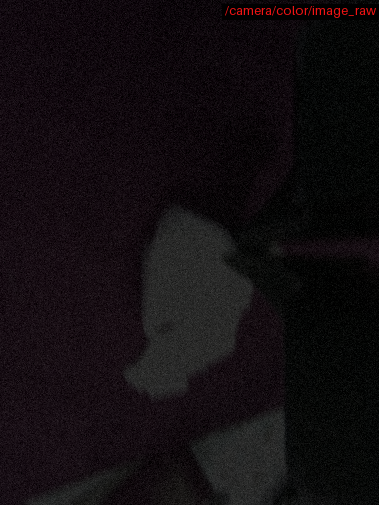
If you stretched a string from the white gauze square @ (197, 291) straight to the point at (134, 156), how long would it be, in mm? About 73 mm
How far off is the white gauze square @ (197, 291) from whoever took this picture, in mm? About 149 mm
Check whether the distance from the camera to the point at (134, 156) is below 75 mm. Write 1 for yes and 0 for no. 0
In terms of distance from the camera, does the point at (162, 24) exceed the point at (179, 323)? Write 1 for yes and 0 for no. 0
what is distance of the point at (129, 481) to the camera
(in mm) About 203 mm
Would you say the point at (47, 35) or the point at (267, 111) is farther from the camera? The point at (267, 111)
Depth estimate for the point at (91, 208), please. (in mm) About 102 mm
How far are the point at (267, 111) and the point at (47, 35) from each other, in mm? About 80 mm
